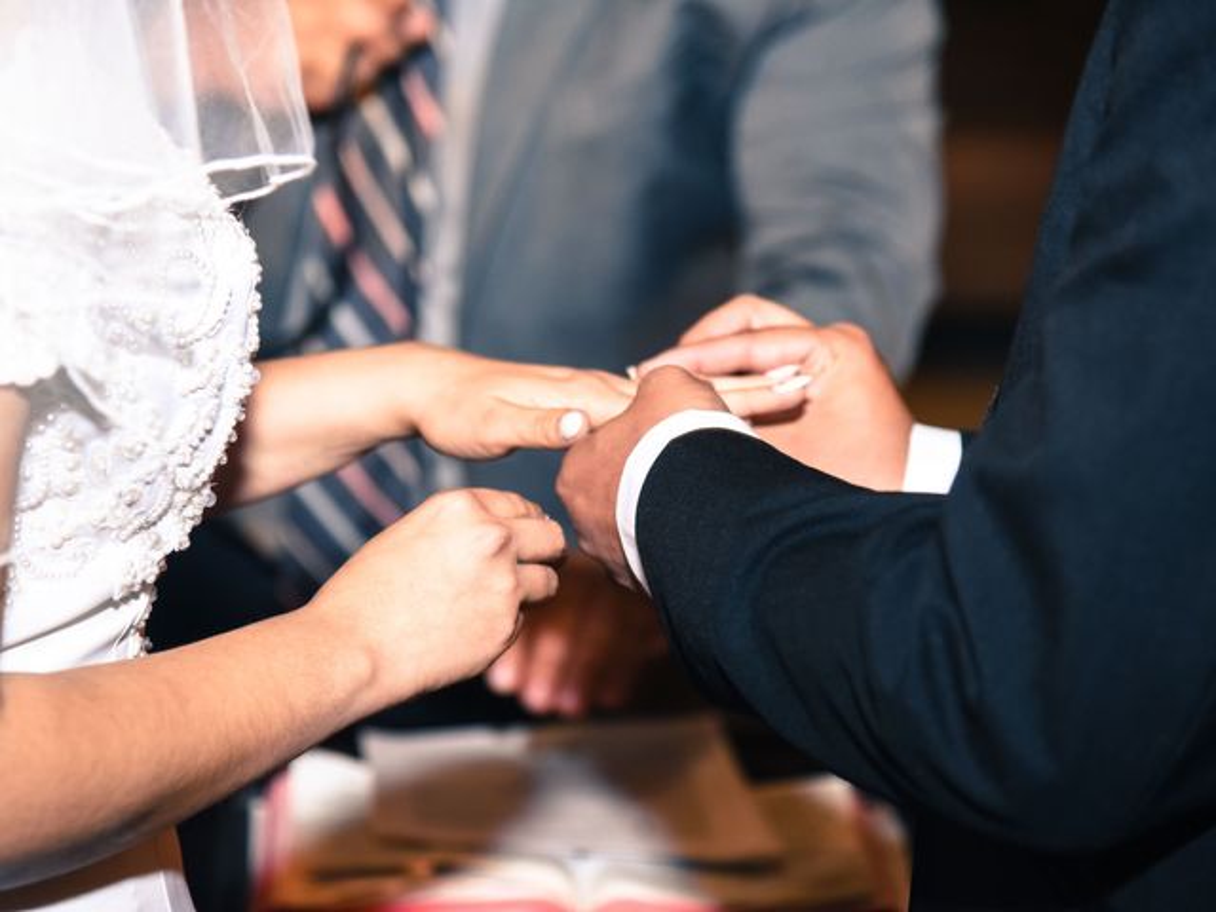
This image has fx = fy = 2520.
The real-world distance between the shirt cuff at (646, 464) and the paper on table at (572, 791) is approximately 0.5 meters.
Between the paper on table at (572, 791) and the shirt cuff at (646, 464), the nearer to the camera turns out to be the shirt cuff.
